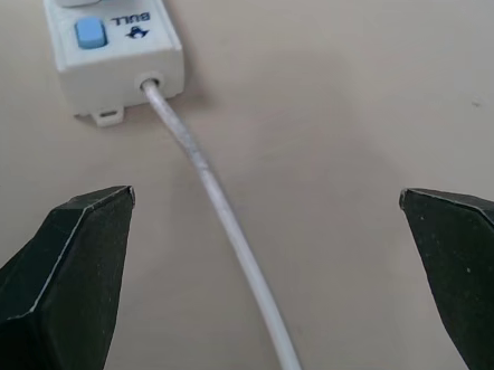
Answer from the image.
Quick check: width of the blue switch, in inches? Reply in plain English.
Roughly 0.5in.
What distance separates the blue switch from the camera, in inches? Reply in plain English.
It's about 7.8in away.
